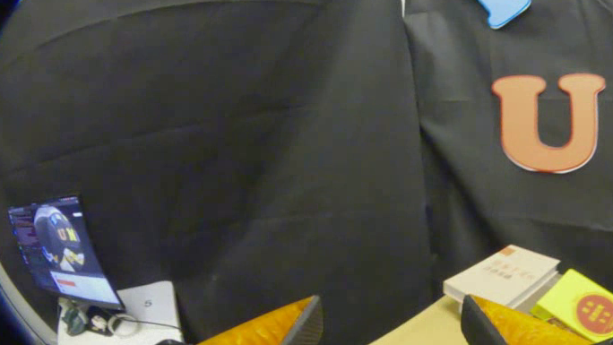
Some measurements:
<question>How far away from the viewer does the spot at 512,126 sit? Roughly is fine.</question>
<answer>64 cm</answer>
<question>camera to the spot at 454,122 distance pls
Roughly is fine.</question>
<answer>81 cm</answer>
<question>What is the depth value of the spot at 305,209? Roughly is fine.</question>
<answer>87 cm</answer>
